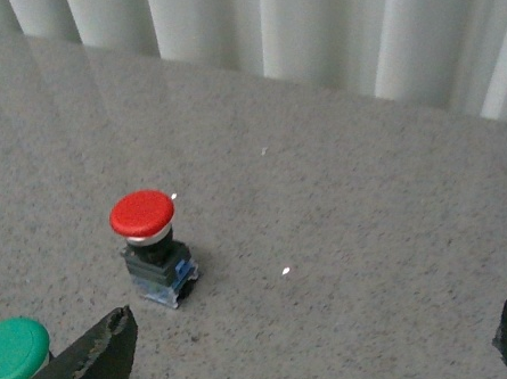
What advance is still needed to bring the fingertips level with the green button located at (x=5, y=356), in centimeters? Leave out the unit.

6.3

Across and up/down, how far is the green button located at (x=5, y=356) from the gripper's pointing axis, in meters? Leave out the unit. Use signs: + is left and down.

+0.122, +0.081

